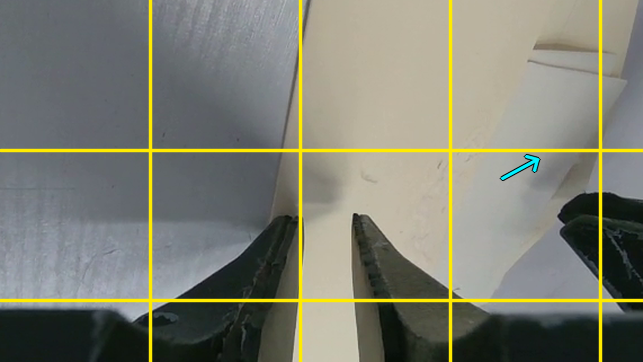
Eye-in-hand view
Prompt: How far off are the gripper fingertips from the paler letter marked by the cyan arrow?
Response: The paler letter marked by the cyan arrow sits 13.6 centimetres from the gripper's fingertips.

